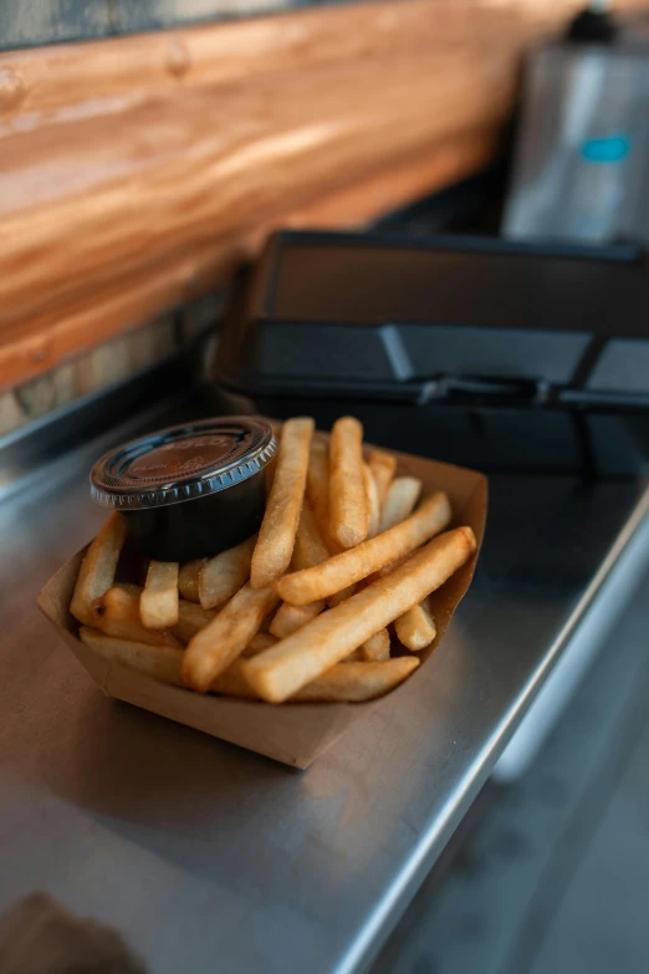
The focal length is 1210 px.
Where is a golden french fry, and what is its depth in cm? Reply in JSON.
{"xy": [357, 617], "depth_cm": 39.6}
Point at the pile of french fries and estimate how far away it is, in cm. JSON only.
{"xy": [287, 585], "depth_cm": 39.5}
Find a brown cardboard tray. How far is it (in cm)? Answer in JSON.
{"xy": [262, 718], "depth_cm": 38.9}
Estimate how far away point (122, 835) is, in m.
0.40
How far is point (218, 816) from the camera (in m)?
0.41
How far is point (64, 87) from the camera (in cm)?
54.0
